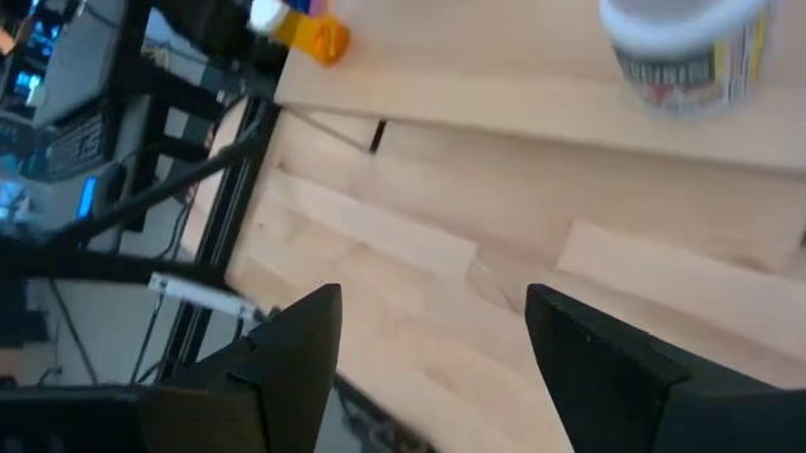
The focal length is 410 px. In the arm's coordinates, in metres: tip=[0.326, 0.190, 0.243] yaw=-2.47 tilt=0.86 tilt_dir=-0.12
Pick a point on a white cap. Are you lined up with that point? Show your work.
White cap: pixel (261, 23)
Where the gripper would land if lowered vertically: (631, 310)
Error right in the picture: about -0.179 m
Error up in the picture: about 0.205 m
Picture right, in the arm's axes = (cos(yaw), sin(yaw)) = (cos(-2.47), sin(-2.47)) = (-0.783, -0.622)
Picture up, in the arm's axes = (-sin(yaw), cos(yaw)) = (0.622, -0.783)
Move = error right * picture right + error up * picture up = -0.179 * (-0.783, -0.622) + 0.205 * (0.622, -0.783) = (0.268, -0.049) m
Target = tip + move = (0.326, 0.190) + (0.268, -0.049) = (0.594, 0.141) m
Distance to move = sqrt(0.268^2 + (-0.049)^2) = 0.272 m
Lined up (within 0.02 m)? 0.272 >= 0.02, so no
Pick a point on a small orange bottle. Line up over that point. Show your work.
Small orange bottle: pixel (317, 35)
Where the gripper would land if lowered vertically: (631, 310)
Error right in the picture: about -0.164 m
Error up in the picture: about 0.211 m
Picture right, in the arm's axes = (cos(yaw), sin(yaw)) = (cos(-2.47), sin(-2.47)) = (-0.783, -0.622)
Picture up, in the arm's axes = (-sin(yaw), cos(yaw)) = (0.622, -0.783)
Move = error right * picture right + error up * picture up = -0.164 * (-0.783, -0.622) + 0.211 * (0.622, -0.783) = (0.260, -0.063) m
Target = tip + move = (0.326, 0.190) + (0.260, -0.063) = (0.586, 0.127) m
Distance to move = sqrt(0.260^2 + (-0.063)^2) = 0.268 m
Already lined up (within 0.02 m)? 0.268 >= 0.02, so no
